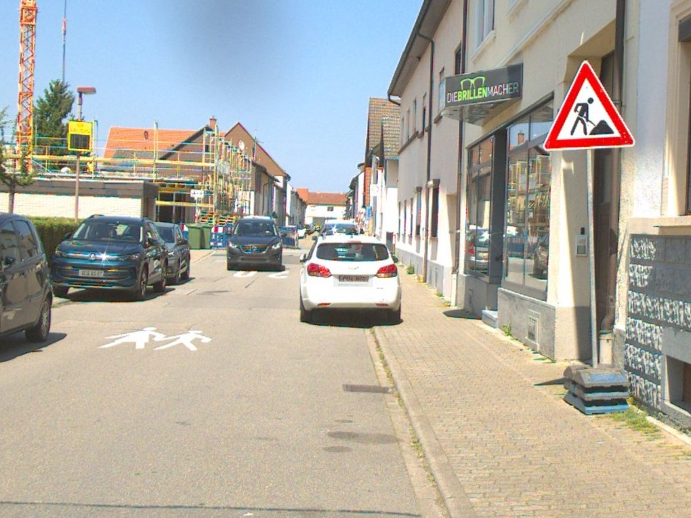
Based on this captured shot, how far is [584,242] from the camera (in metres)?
13.1

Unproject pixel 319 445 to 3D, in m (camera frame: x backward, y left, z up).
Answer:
(-8.23, 0.19, -1.33)

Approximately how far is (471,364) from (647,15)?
4.97 m

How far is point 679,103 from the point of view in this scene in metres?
8.83

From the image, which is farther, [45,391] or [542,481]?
[45,391]

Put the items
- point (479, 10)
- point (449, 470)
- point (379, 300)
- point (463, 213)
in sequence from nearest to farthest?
point (449, 470) → point (379, 300) → point (479, 10) → point (463, 213)

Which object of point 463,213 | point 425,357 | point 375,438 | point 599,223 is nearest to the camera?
point 375,438

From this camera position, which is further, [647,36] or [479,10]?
[479,10]

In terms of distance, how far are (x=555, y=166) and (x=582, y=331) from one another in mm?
2048

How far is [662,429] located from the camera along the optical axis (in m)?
8.38

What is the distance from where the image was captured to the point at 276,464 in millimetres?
7494

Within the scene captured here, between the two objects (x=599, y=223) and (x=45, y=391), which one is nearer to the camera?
(x=45, y=391)

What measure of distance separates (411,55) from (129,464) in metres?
30.5

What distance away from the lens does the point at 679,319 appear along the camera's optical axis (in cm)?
861

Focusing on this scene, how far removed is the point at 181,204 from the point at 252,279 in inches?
1003

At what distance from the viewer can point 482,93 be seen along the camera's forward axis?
17067 millimetres

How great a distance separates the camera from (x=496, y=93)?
1679 cm

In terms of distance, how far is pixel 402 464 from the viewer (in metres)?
7.61

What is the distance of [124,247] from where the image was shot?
23.0m

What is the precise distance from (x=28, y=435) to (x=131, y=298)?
15.9 metres

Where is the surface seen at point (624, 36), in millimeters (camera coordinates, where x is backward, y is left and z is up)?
(-10098, -2619, 1990)

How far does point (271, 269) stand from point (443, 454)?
101 feet

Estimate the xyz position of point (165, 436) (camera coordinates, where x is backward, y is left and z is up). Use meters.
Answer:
(-8.32, 1.34, -1.26)
